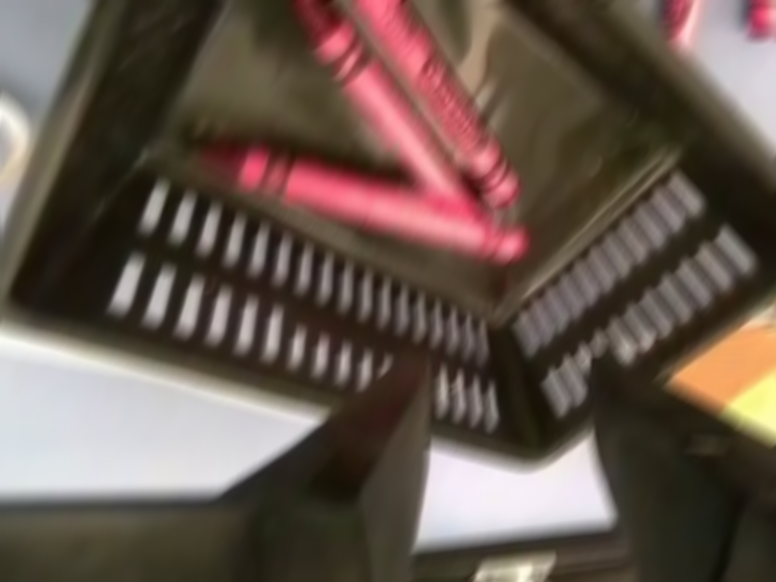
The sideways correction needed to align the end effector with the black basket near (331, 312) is 44mm to the left.
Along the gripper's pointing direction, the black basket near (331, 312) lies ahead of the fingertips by 53mm.
